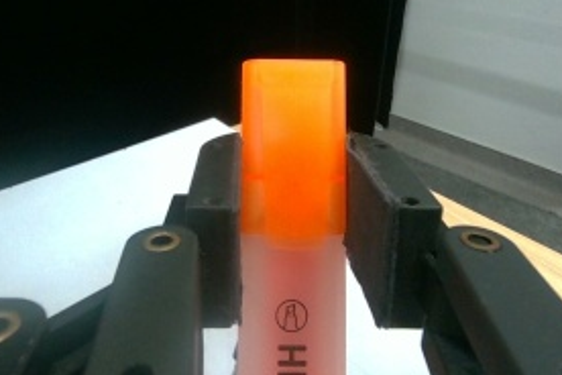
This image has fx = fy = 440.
Q1. need width of the orange marker cap
A1. 0.023 metres

Q2. I want to know how far the orange marker cap located at (294,131) is from the highlighter located at (292,206).
A2. 0.016 metres

Q3. If you measured the orange marker cap with a tape, what would you get along its longest side?
A3. 0.041 metres

